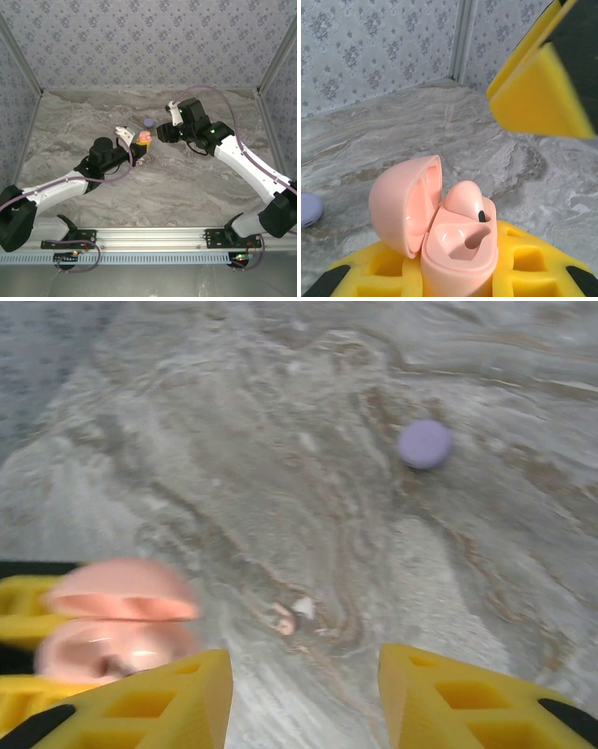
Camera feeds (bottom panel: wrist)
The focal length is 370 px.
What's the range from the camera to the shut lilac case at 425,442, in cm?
The depth is 34.3 centimetres.
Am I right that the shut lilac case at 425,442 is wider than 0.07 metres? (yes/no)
no
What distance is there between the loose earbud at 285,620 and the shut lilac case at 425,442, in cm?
Straight line: 21.2 centimetres.
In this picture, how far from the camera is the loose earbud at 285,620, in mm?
About 340 millimetres from the camera.
